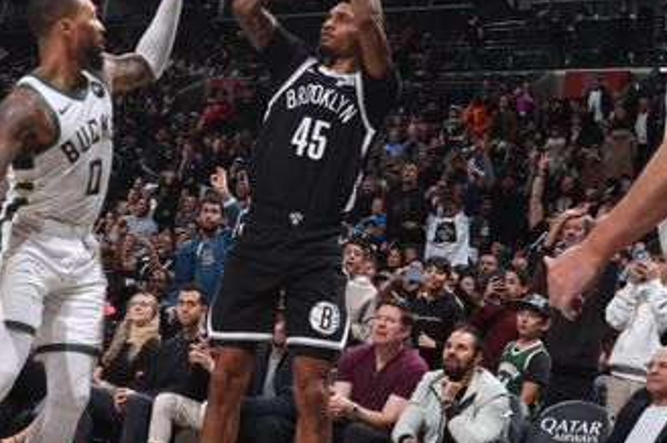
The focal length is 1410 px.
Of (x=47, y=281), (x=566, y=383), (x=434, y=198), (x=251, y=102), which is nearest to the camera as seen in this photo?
(x=47, y=281)

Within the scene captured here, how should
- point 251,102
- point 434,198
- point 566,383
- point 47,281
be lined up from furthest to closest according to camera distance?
point 251,102, point 434,198, point 566,383, point 47,281

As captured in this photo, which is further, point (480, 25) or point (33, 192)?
point (480, 25)

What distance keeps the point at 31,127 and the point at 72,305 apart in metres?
0.66

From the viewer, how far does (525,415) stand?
767 centimetres

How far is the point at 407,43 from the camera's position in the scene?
2390 cm

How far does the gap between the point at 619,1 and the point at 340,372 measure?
62.3 feet

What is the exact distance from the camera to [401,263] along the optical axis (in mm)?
11825

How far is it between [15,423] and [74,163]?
170 inches

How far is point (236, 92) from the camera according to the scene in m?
25.7

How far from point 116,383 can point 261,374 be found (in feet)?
3.73

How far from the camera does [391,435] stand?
24.6 feet

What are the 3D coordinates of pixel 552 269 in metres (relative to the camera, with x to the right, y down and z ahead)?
(0.41, 0.09, 2.75)

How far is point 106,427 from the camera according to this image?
880 centimetres

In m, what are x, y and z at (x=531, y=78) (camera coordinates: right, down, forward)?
(3.15, -2.30, 22.79)

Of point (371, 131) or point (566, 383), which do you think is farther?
point (566, 383)

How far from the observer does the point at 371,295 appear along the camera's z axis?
9.74 meters

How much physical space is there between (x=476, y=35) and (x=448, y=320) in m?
15.0

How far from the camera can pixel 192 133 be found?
21.6 m

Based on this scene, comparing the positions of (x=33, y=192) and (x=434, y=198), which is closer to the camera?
(x=33, y=192)

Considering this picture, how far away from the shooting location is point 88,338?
4.92 meters

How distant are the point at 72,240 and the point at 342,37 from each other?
1.33m

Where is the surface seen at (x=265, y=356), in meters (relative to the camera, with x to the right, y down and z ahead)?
(-0.41, 0.81, 8.55)
